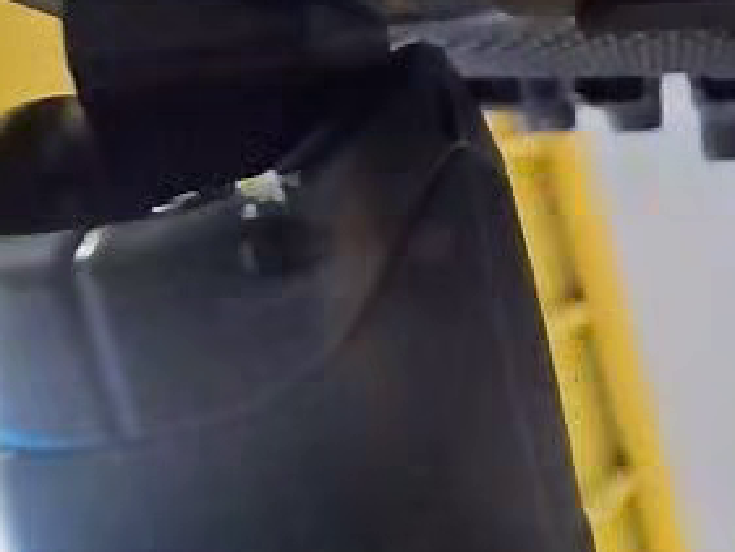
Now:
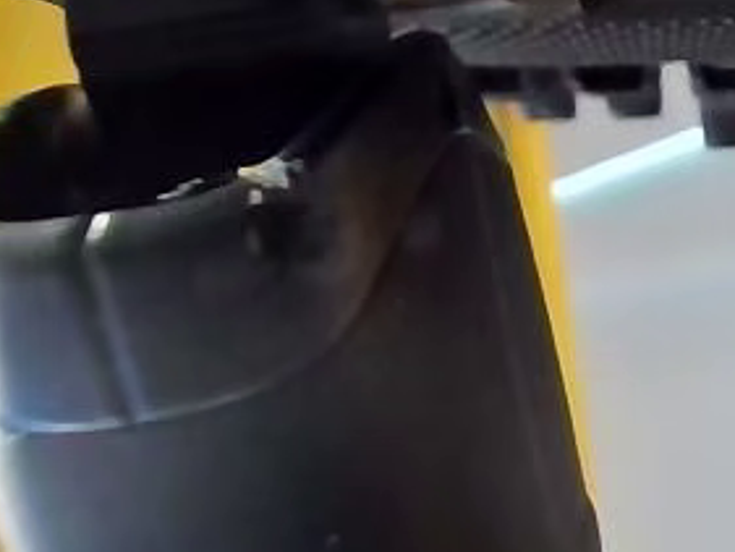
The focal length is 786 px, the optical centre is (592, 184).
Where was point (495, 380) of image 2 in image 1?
on the gripper
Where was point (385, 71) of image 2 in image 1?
on the gripper
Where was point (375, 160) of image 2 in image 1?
on the gripper
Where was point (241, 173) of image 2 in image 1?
on the gripper
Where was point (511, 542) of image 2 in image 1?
on the gripper
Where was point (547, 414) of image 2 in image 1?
on the gripper
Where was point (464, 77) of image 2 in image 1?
on the gripper
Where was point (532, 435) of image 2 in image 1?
on the gripper
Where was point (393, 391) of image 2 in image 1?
on the gripper
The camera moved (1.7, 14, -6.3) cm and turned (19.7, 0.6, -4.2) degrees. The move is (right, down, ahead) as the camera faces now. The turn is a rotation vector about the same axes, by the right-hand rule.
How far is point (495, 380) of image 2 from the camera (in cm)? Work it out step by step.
Same point in image 1: it moves with the camera, so can't triangulate
Depth by eye: about 7.2 cm
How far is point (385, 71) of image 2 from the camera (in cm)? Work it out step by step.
Same point in image 1: it moves with the camera, so can't triangulate
Depth by eye: about 6.8 cm
